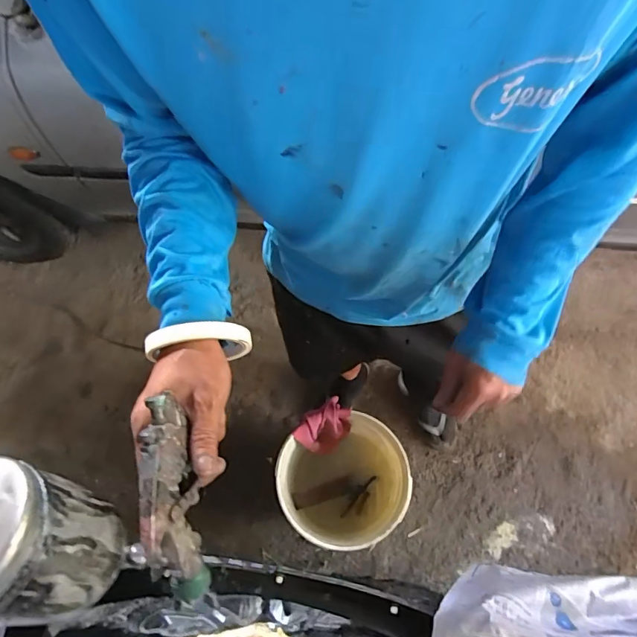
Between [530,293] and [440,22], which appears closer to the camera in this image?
[440,22]

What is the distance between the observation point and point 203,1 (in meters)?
0.244

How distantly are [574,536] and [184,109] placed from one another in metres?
1.435

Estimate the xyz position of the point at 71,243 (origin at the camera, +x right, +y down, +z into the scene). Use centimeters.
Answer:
(-84.1, -25.4, 151.0)

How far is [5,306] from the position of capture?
1428 mm

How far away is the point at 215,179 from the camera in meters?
0.432

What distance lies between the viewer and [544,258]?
0.436 metres

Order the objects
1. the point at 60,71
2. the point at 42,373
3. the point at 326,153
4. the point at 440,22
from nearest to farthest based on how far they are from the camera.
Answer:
the point at 440,22 < the point at 326,153 < the point at 60,71 < the point at 42,373

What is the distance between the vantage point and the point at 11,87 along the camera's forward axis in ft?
2.886

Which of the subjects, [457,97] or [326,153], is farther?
[326,153]

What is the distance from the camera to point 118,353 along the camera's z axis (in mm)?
1495

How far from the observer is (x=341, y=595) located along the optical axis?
2.077 ft

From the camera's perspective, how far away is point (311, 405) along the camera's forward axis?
1384 mm

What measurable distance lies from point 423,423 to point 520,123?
3.668 ft

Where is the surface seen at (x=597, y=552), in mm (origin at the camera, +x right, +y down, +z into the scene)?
(765, 641, 1217)

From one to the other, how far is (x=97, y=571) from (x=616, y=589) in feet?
2.353

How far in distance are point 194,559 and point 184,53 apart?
0.340 meters

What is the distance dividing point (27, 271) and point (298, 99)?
1.632 metres

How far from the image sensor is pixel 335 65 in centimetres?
26.3

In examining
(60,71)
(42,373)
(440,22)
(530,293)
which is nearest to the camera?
(440,22)

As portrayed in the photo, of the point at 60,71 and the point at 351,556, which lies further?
the point at 351,556

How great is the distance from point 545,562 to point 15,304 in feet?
5.811

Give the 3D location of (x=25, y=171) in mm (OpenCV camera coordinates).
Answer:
(-720, -362, 1093)
